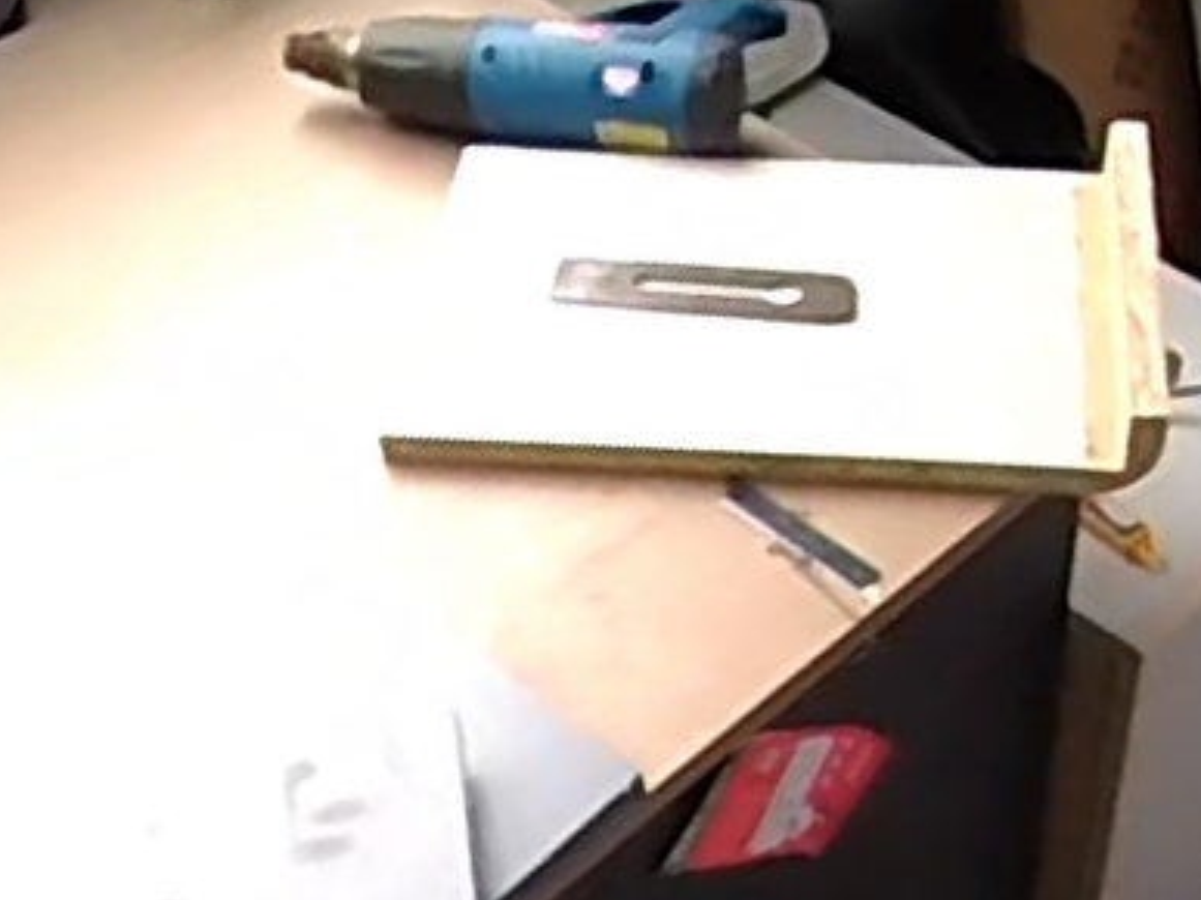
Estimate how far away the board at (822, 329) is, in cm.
109.7
